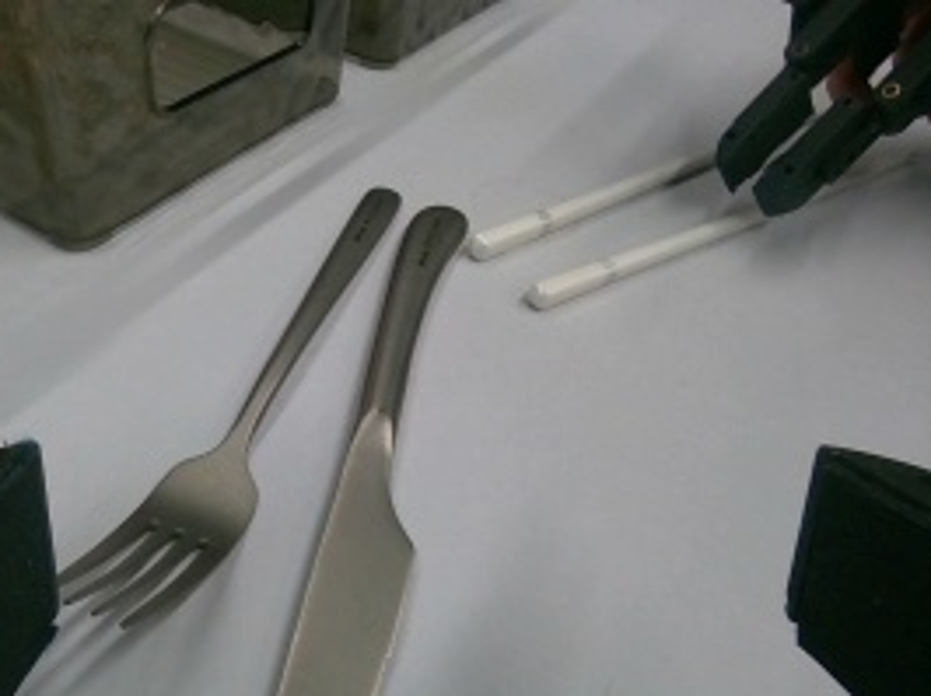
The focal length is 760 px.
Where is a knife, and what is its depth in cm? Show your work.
Pixel: (365, 550)
Edges: (328, 517), (409, 540)
Size in pixels = √((409 − 328)² + (540 − 517)²) = 84 px
Physical size ≈ 1.9 cm
Depth = focal length × physical size / size in pixels = 760 × 1.9 / 84 = 17.2 cm
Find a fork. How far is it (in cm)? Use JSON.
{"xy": [180, 533], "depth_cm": 16.8}
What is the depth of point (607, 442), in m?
0.205
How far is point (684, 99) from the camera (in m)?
0.361
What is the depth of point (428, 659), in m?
0.158
